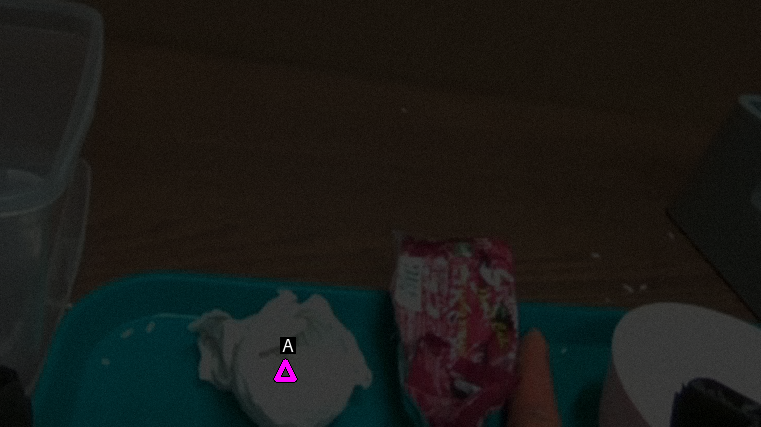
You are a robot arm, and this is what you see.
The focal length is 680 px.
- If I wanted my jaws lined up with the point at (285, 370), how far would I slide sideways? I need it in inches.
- Should be 1.1 inches to the left.
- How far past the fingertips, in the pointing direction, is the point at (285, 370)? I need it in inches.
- I'd say 5.6 inches.
